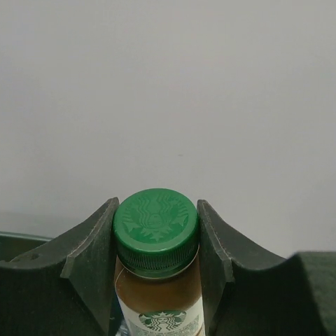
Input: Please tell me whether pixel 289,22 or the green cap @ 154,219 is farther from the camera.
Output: It would be pixel 289,22.
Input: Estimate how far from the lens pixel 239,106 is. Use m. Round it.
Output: Roughly 0.48 m from the viewpoint.
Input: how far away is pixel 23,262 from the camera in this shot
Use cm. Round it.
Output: Pixel 23,262 sits about 7 cm away.
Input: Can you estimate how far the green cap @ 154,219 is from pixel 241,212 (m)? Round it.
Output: Roughly 0.49 m.
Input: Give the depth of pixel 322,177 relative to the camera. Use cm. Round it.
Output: Pixel 322,177 sits about 59 cm away.
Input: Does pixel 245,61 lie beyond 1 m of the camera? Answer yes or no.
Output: No
